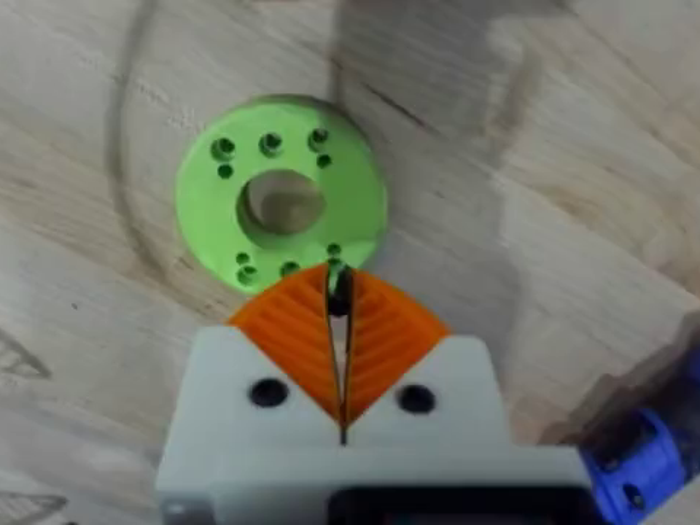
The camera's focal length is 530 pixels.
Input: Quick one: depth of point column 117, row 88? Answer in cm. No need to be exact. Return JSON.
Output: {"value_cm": 21}
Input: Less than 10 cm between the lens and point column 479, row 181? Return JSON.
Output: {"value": false}
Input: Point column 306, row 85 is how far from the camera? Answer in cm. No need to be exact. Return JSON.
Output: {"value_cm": 22}
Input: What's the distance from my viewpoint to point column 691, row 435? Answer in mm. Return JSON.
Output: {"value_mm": 268}
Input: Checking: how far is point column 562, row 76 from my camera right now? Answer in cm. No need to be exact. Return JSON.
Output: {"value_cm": 22}
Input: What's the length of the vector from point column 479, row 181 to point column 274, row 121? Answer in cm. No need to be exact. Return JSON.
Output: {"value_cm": 10}
